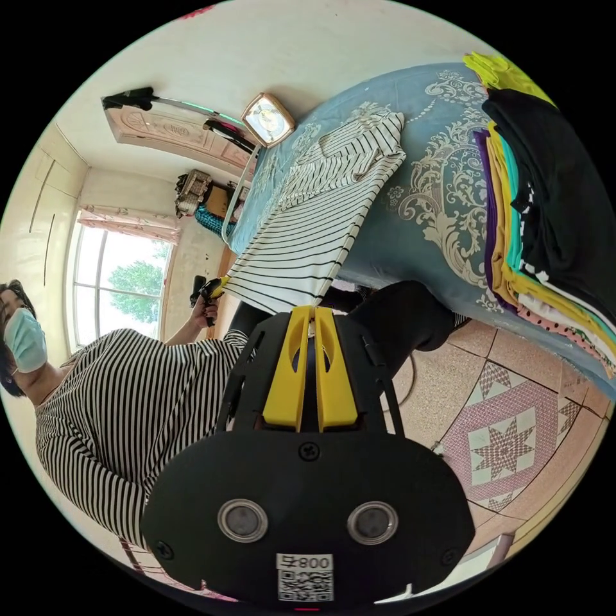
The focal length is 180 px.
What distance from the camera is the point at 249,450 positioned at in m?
0.044

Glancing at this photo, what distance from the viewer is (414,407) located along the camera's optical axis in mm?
876

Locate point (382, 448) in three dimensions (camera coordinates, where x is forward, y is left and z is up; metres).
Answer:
(0.045, -0.023, -0.042)

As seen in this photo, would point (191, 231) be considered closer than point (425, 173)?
No

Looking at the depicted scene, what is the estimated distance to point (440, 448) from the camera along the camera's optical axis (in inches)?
26.82

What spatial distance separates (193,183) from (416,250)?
3.406m

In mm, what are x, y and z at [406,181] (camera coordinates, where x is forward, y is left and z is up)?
(368, -262, 362)

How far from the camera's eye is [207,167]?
6.525 ft

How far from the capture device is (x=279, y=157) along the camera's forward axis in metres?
1.037

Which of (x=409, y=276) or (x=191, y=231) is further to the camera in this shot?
(x=191, y=231)

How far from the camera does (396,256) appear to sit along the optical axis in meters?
0.390

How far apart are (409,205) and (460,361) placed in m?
0.832

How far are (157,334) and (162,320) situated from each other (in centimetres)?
40.6

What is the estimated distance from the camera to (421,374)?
2.920ft

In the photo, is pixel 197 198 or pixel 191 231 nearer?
pixel 197 198

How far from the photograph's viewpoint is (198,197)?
2.247 metres

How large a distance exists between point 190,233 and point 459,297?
14.546ft

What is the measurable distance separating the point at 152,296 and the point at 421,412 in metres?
4.816

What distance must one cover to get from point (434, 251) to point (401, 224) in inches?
4.42

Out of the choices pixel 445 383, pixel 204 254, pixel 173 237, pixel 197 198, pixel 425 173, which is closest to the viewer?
pixel 425 173

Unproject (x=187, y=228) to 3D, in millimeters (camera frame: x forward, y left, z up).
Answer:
(3076, 2643, 1856)

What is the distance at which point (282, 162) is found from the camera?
3.247 feet

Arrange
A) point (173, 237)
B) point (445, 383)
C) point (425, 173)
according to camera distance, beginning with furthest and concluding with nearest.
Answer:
point (173, 237)
point (445, 383)
point (425, 173)
